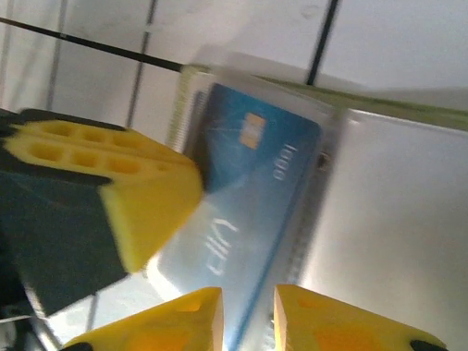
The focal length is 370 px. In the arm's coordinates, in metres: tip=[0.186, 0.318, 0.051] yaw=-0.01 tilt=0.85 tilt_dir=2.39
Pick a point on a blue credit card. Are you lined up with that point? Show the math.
Blue credit card: at (254, 148)
Spot straight below the gripper: (321, 276)
Offset right in the picture ~ -0.015 m
Offset up in the picture ~ 0.044 m
Picture right, in the arm's axes = (cos(yaw), sin(yaw)) = (cos(-0.01), sin(-0.01)) = (1.000, -0.010)
Picture up, in the arm's axes = (-sin(yaw), cos(yaw)) = (0.010, 1.000)
Move = offset right * picture right + offset up * picture up = -0.015 * (1.000, -0.010) + 0.044 * (0.010, 1.000) = (-0.015, 0.044) m
Goal = tip + move = (0.186, 0.318) + (-0.015, 0.044) = (0.171, 0.362) m
Distance to move = sqrt((-0.015)**2 + 0.044**2) = 0.046 m
Lined up (within 0.02 m)? 0.046 >= 0.02, so no
